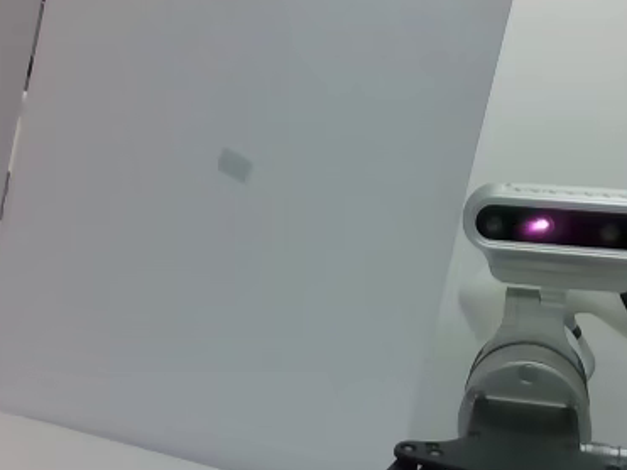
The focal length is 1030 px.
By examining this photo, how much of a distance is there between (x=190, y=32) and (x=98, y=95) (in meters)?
0.099

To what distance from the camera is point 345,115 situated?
901 mm

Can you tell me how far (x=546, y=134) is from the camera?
185.3 cm

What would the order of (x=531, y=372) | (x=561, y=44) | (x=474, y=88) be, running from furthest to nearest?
(x=561, y=44) → (x=474, y=88) → (x=531, y=372)

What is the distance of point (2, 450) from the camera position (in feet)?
2.705

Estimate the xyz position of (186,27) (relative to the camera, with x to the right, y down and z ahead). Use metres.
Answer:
(-0.112, -0.183, 0.921)

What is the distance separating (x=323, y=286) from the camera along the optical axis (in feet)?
2.962

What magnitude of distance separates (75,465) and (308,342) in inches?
8.78

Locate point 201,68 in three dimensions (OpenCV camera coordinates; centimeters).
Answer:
(-9.8, -14.7, 91.9)

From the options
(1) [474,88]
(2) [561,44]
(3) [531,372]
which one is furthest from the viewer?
(2) [561,44]

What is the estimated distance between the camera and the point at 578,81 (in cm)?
184.9

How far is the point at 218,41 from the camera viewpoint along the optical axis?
0.917 m

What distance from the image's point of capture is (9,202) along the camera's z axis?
94.1 centimetres

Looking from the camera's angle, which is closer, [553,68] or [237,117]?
[237,117]

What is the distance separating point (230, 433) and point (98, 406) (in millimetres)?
124

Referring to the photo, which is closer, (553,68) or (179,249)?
(179,249)

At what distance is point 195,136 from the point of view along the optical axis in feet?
3.017

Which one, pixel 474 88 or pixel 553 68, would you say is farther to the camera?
pixel 553 68

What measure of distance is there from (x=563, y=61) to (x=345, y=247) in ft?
3.568

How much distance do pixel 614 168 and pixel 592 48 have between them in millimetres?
216

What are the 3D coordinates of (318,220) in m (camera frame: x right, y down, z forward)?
(0.004, -0.013, 0.904)

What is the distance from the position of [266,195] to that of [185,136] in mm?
90

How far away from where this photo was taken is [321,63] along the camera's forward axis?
0.904 m
